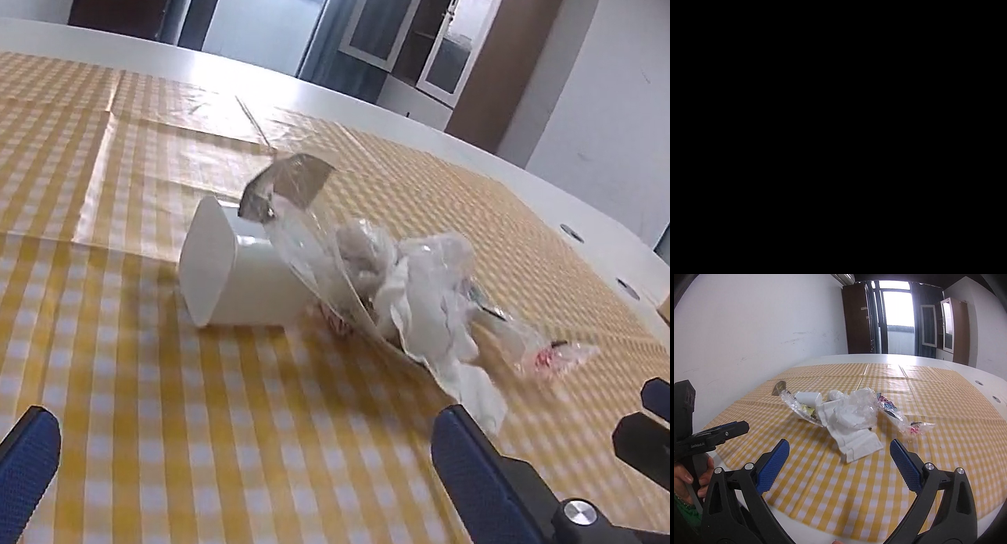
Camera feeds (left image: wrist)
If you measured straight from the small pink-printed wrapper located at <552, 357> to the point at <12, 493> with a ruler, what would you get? ~14 inches.
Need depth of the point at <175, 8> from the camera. ~107 inches.
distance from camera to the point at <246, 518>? ~7 inches.
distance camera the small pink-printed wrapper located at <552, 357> ~14 inches.
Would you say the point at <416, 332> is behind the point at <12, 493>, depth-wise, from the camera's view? Yes.
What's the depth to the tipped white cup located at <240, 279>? ~9 inches.
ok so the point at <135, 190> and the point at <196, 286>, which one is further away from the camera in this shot The point at <135, 190>.
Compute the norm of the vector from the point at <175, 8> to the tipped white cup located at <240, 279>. ~126 inches.
